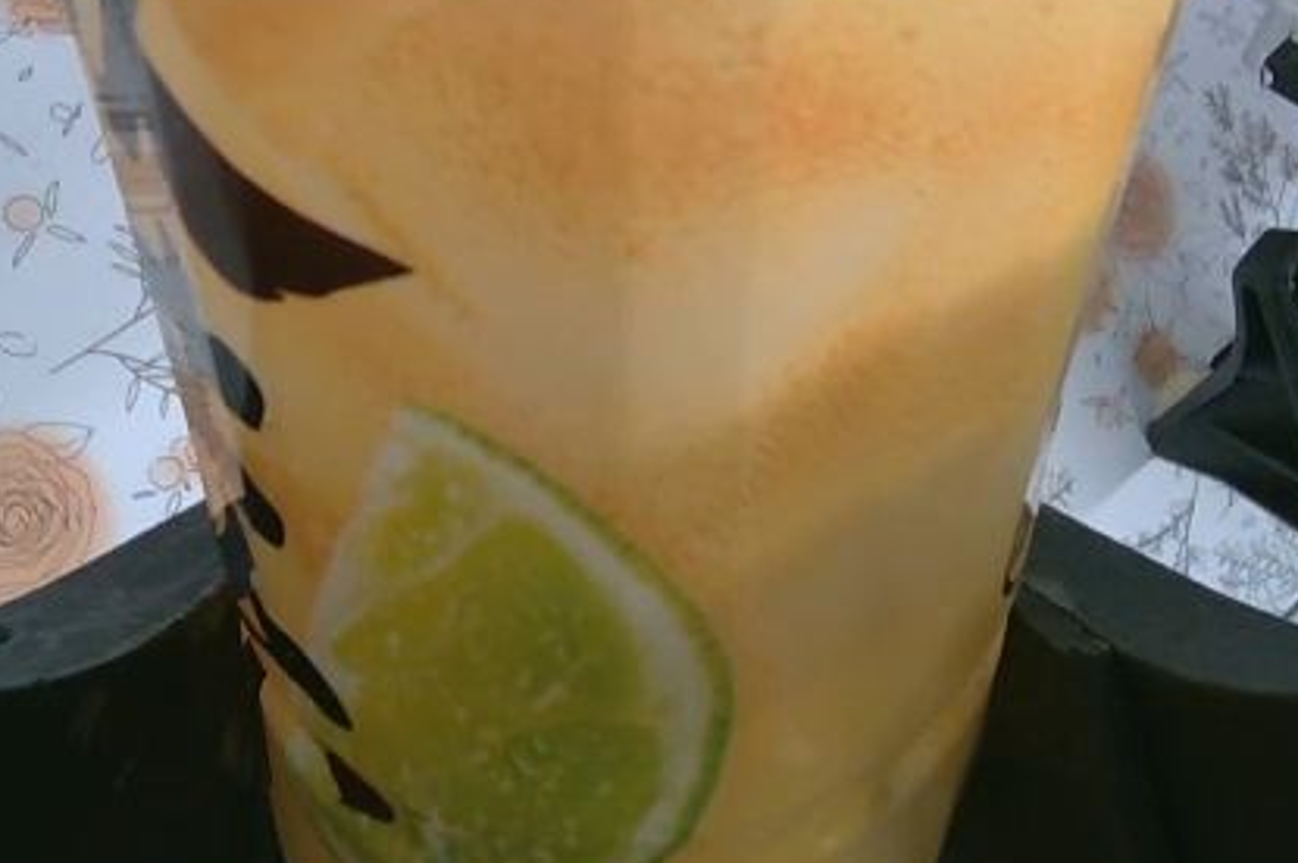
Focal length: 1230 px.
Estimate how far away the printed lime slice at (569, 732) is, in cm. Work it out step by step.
Physical size ~ 2.7 cm
Opposite edges: (315, 616), (707, 796)
Size in the image = sqrt((707 - 315)**2 + (796 - 616)**2) = 431 px
Depth = focal length * physical size / size in the image = 1230 * 2.7 / 431 = 7.7 cm
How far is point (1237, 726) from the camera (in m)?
0.06
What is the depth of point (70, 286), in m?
0.32
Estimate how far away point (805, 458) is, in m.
0.07
